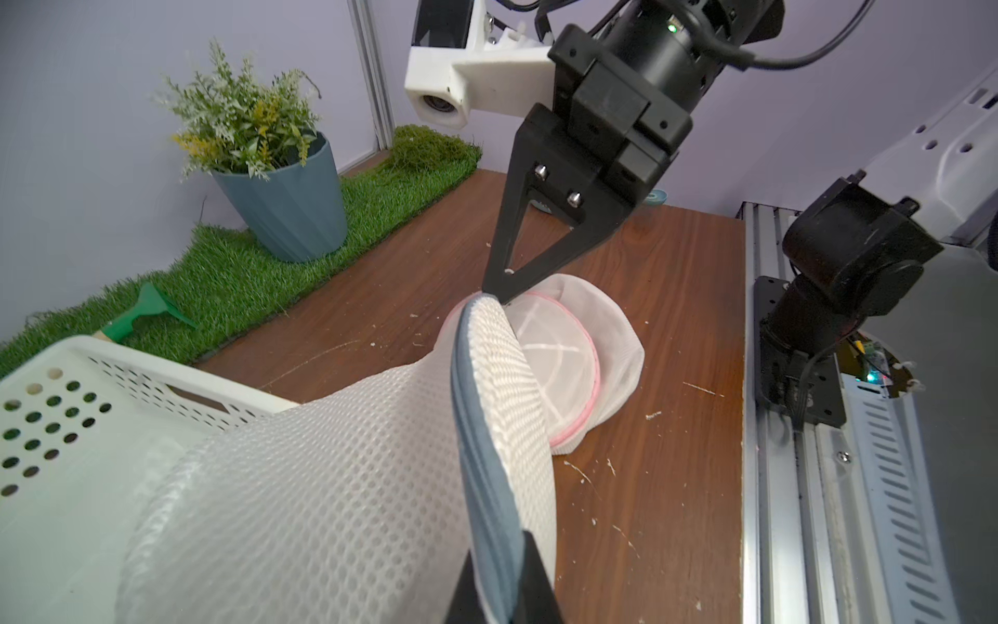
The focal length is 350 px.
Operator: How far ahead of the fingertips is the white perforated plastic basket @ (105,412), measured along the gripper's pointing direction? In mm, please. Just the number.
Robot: 193
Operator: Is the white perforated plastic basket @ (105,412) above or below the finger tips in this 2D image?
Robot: above
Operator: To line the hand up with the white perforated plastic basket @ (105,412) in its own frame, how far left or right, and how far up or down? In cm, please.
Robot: left by 35.7, then down by 10.9
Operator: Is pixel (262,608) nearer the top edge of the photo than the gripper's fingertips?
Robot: no
